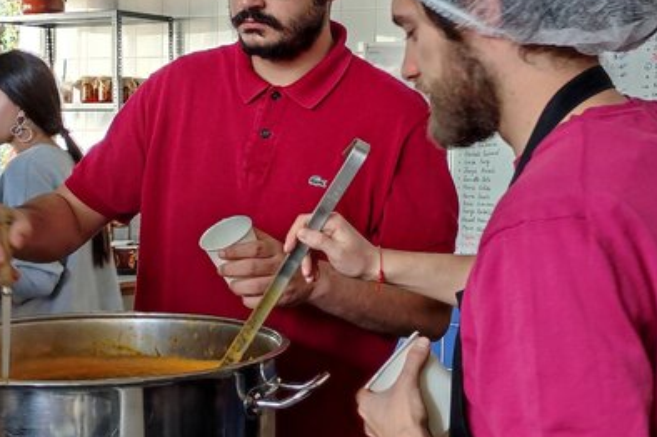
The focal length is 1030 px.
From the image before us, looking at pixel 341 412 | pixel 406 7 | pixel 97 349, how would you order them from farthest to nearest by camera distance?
pixel 341 412, pixel 97 349, pixel 406 7

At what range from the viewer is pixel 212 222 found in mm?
1844

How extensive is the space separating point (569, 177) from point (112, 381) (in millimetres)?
512

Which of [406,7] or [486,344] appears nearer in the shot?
[486,344]

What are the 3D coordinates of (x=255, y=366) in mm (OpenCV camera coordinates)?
(-84, 172, 1213)

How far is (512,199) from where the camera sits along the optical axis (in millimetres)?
961

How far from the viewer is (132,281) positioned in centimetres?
434

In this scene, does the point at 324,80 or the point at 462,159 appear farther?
the point at 462,159

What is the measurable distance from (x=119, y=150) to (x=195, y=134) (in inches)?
6.7

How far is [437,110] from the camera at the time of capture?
1136 millimetres

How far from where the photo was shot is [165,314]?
151 cm

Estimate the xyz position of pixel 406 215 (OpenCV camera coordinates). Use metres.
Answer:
(0.13, 0.00, 1.80)

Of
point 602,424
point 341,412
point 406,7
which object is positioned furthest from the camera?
point 341,412

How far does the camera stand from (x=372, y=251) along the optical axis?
160 cm

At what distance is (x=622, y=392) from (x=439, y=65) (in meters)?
0.41

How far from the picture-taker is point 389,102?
186 centimetres

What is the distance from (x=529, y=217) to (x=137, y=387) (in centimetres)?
46

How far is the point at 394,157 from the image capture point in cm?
181

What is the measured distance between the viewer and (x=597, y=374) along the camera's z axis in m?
0.89

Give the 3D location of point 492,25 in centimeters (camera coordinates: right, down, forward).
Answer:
(17, -20, 107)

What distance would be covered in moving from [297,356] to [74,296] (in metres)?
1.52

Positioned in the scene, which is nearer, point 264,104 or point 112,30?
point 264,104

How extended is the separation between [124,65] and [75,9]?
48 centimetres
